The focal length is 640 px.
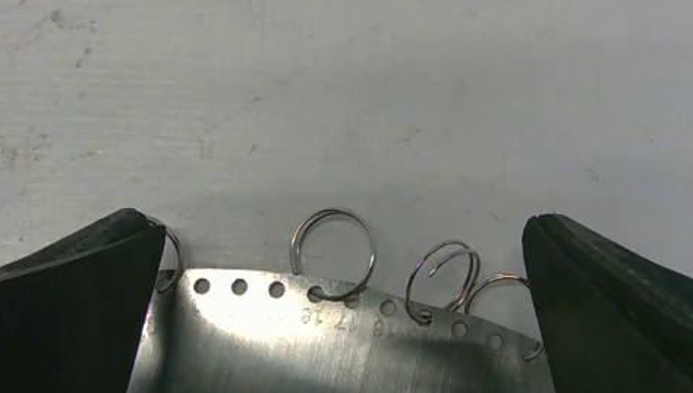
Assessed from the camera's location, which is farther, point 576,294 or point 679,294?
point 576,294

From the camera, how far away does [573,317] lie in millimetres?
122

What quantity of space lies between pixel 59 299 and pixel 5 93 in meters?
0.10

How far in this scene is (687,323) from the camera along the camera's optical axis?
82mm

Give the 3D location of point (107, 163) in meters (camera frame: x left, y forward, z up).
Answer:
(0.066, 0.176, 0.009)

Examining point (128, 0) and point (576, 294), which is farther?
point (128, 0)

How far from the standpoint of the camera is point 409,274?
0.572 ft

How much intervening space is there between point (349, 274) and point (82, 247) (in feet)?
0.25

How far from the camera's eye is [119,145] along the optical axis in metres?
0.18

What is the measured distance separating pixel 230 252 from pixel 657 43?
14.8 centimetres

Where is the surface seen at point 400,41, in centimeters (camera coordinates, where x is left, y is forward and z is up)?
(-1.7, 19.2, 4.7)

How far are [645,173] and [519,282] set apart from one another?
52 mm

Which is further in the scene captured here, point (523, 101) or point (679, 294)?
point (523, 101)

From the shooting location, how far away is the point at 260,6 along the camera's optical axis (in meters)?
0.19

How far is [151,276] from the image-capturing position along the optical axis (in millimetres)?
149

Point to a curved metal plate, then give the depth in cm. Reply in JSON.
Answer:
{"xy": [323, 382], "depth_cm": 16.6}

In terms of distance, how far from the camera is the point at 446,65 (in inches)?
7.55

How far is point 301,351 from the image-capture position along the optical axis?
167 mm

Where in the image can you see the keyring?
[333, 213]
